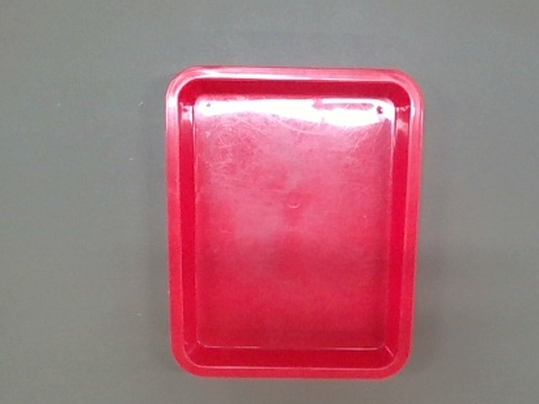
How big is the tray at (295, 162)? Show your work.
Real size ≈ 32.8 cm
Edges: (289, 377), (295, 70)
Size in the image = √((295 − 289)² + (377 − 70)²) = 307 px
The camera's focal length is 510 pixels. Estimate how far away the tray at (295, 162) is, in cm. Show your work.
Distance = focal length × real size / size in the image = 510 × 32.8 / 307 = 54.5 cm
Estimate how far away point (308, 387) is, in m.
0.593
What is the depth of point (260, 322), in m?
0.577
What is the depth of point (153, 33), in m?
0.530
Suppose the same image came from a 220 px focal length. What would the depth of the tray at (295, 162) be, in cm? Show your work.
Distance = focal length × real size / size in the image = 220 × 32.8 / 307 = 23.5 cm
